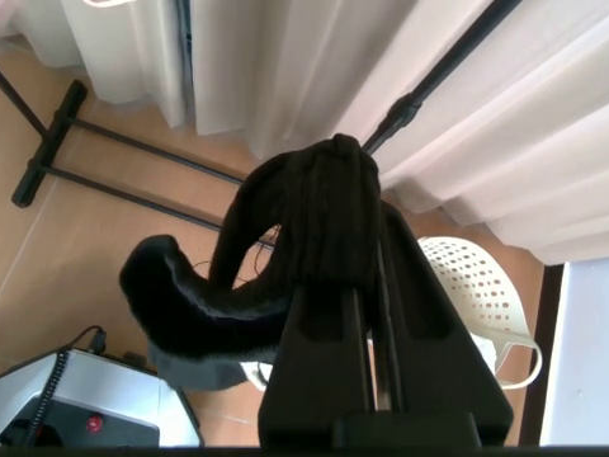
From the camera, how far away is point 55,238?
1.16 metres

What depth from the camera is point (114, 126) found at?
4.111 ft

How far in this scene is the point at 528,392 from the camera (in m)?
1.29

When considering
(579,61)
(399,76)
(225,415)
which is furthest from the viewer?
(225,415)

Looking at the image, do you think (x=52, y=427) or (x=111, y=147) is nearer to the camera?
(x=52, y=427)

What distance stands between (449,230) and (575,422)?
26.74 inches

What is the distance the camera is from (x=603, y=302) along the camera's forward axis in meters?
1.16

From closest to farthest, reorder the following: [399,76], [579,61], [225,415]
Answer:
[579,61]
[399,76]
[225,415]

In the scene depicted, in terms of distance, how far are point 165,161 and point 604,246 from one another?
134.7cm

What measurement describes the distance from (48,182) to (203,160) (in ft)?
1.41

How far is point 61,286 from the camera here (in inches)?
44.78

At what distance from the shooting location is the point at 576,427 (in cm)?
109.1

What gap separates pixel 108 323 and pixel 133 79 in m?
0.68

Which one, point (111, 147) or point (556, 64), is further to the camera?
point (111, 147)

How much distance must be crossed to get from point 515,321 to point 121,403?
974 mm

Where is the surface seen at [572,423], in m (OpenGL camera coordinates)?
(0.765, -0.555, -1.107)

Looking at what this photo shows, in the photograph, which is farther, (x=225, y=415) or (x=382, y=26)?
(x=225, y=415)

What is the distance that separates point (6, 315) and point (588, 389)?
1.59 meters

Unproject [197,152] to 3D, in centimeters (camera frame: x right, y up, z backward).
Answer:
(-33.0, 23.5, -129.3)

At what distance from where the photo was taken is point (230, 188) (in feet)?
4.25

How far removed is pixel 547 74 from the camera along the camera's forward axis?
685mm

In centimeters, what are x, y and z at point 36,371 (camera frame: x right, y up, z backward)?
(-53.8, -28.8, -84.5)

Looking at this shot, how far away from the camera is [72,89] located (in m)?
1.23
